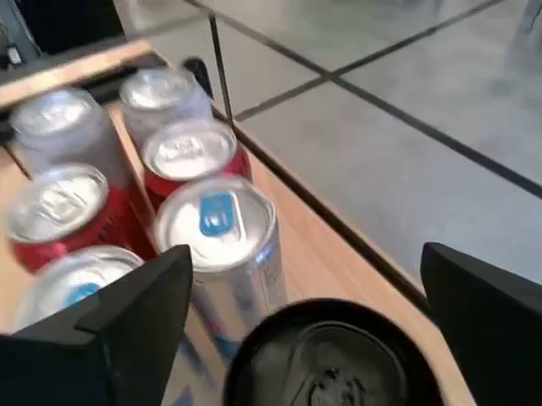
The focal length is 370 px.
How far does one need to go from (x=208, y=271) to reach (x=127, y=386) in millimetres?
77

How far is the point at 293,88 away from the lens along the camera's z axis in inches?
87.66

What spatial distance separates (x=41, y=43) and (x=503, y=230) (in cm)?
243.6

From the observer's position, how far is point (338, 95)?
2.120 m

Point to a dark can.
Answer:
(328, 355)

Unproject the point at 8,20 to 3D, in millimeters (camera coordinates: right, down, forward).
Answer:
(-1119, -778, 1549)

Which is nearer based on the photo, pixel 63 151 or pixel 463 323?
pixel 463 323

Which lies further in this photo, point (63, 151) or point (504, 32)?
point (504, 32)

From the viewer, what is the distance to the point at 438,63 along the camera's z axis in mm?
2283

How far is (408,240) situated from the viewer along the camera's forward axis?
54.55 inches

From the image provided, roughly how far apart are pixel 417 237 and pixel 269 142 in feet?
2.792

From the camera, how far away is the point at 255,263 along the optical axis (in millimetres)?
151

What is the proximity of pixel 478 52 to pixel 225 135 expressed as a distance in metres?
2.678

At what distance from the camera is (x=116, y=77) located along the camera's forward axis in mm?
603

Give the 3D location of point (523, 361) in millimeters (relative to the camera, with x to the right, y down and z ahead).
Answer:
(47, 30, 69)

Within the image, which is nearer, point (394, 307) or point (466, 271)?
point (466, 271)

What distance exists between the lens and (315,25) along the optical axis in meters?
2.835

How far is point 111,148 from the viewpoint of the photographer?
0.874 feet
